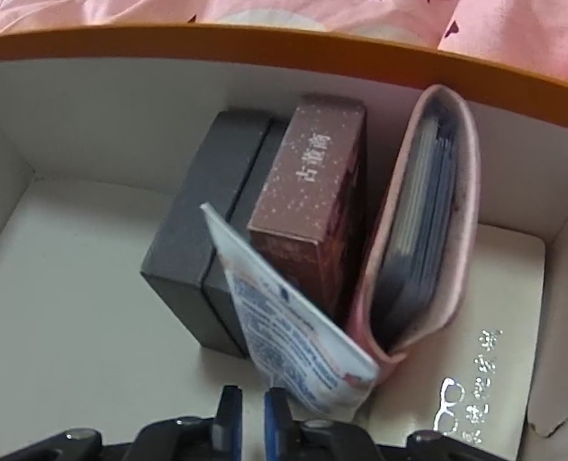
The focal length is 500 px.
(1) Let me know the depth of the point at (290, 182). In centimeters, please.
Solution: It's about 15.3 centimeters away.
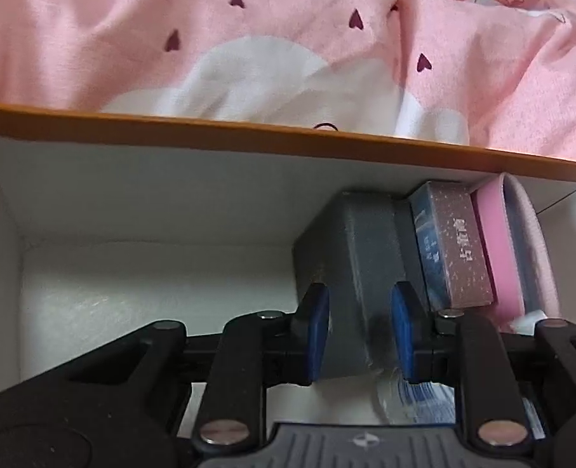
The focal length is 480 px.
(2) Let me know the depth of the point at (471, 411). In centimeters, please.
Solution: It's about 6.6 centimeters away.
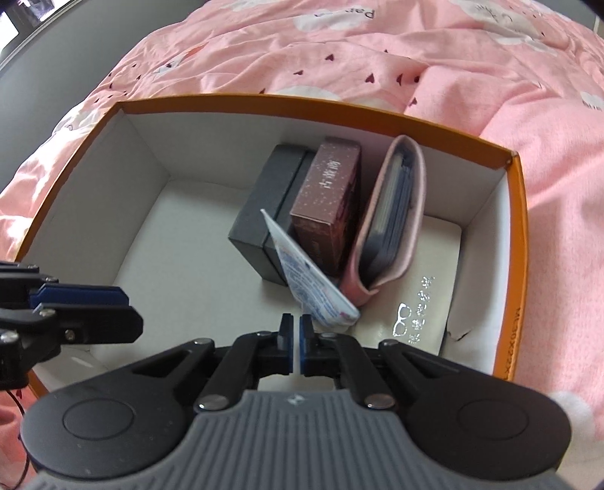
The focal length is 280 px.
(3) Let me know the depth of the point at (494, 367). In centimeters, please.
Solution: It's about 8.8 centimeters away.
